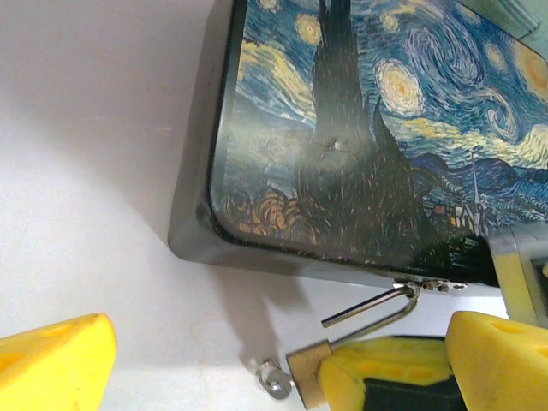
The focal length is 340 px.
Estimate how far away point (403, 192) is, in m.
0.154
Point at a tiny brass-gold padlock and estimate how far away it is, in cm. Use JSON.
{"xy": [307, 372], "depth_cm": 17.1}
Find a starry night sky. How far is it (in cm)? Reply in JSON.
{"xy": [398, 88], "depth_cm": 16.8}
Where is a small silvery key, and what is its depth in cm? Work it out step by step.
Location: (274, 379)
Edges: (259, 364), (289, 394)
Size in pixels = sqrt((289 - 259)**2 + (394 - 364)**2) = 42 px
Real size ~ 2.6 cm
Depth = focal length * real size / size in pixels = 340 * 2.6 / 42 = 21.0 cm
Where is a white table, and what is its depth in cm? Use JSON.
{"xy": [103, 171], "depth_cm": 18.0}
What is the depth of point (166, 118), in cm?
20.2
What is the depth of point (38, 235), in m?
0.160
